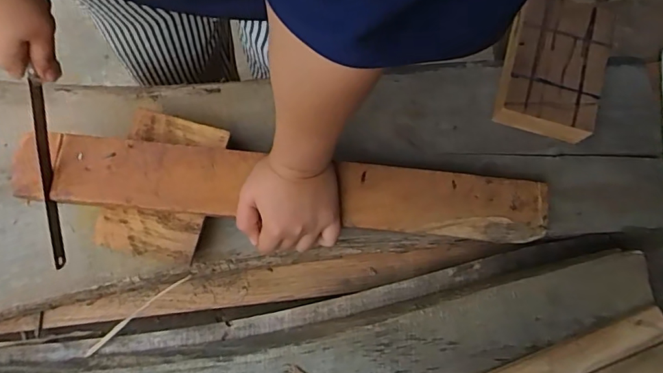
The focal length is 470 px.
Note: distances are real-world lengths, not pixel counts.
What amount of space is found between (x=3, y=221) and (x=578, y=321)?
65.2 cm

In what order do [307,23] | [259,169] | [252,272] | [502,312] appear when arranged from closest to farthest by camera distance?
[307,23]
[259,169]
[502,312]
[252,272]

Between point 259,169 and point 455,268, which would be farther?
point 455,268

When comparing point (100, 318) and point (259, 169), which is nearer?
point (259, 169)

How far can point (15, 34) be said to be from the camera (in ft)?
1.255

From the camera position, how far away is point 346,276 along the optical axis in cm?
57.8

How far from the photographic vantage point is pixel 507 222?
530mm

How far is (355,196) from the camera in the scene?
512 mm

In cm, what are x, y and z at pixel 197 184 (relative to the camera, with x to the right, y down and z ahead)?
(-13.8, -0.2, 48.9)

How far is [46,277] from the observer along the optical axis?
52.6cm

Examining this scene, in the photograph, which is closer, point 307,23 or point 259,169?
point 307,23

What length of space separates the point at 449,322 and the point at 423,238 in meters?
0.096

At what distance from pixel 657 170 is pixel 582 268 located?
0.616 feet

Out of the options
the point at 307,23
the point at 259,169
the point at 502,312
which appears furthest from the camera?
the point at 502,312

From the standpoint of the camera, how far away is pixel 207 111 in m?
0.577

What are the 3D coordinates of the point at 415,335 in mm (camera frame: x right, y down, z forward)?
(90, 160, 510)

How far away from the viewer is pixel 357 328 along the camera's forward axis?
51.3cm

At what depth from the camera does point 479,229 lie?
1.734 feet

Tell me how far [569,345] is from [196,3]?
1.663ft

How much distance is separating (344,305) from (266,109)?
0.825 feet

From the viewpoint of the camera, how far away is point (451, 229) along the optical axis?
1.706 ft

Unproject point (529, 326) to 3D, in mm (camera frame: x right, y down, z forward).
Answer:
(214, 152, 516)

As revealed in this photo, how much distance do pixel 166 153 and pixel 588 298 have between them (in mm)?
480
